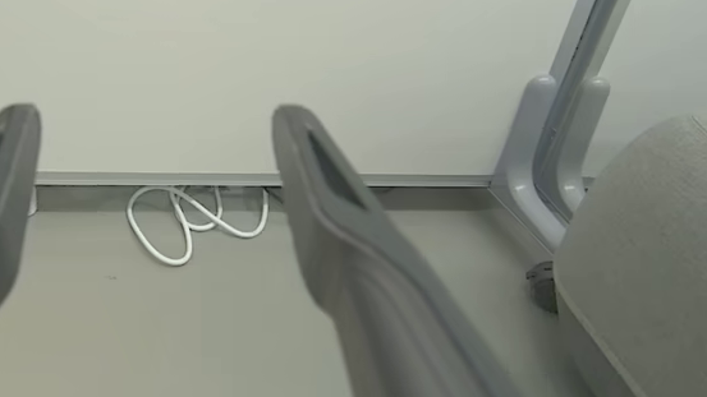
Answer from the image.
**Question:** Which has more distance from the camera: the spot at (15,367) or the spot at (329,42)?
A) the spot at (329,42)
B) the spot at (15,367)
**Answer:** A

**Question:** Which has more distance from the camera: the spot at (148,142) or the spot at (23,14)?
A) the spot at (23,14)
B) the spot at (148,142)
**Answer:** B

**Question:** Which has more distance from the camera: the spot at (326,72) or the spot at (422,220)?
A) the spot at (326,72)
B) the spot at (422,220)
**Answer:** B

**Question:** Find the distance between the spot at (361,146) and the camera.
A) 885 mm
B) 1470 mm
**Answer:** A

